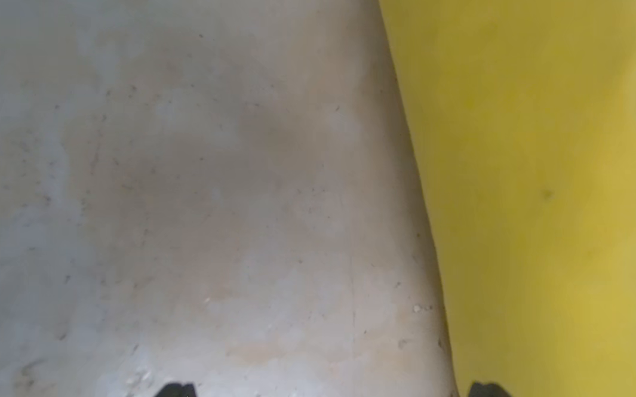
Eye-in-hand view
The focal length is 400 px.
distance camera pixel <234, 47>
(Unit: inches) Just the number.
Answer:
5.2
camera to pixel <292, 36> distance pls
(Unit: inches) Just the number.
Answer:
5.5
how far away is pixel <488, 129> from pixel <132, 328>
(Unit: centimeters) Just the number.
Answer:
12.6
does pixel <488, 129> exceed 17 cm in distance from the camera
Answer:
No
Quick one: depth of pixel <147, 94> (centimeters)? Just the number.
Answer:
12.1
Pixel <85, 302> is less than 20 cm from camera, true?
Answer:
Yes
